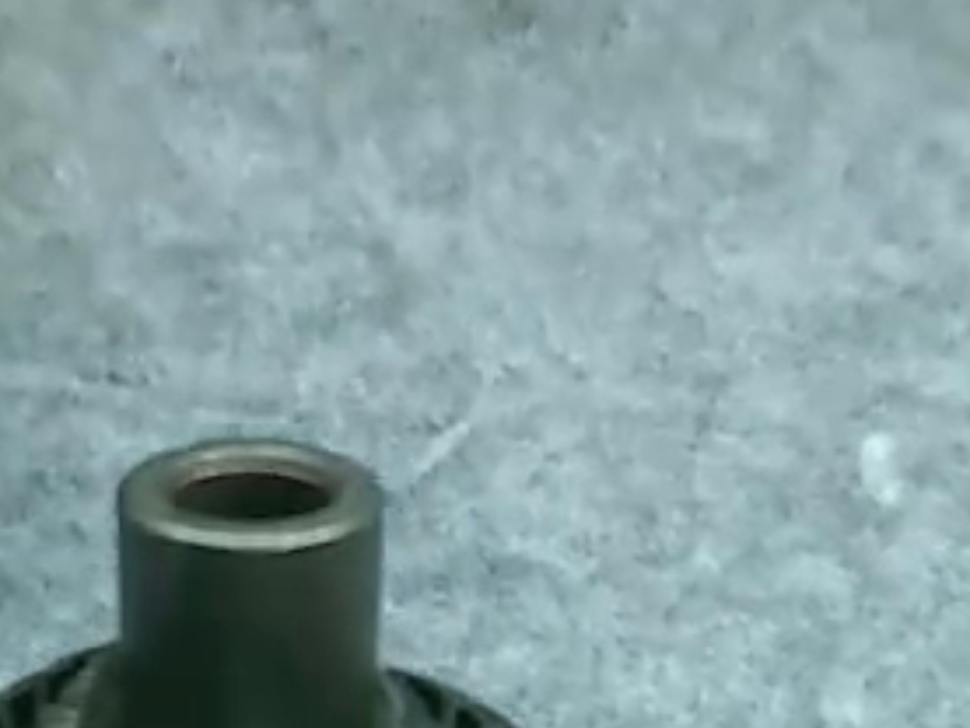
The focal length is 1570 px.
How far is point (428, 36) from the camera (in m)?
0.221
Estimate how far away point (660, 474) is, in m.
0.199
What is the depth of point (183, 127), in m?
0.219
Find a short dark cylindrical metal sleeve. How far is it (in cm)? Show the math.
Location: (243, 666)
Edges: (119, 717), (392, 703)
Span in the image = √((392 - 119)² + (717 - 703)²) = 273 px
Real span ≈ 1.9 cm
Depth = focal length · real span / span in the image = 1570 · 1.9 / 273 = 10.9 cm
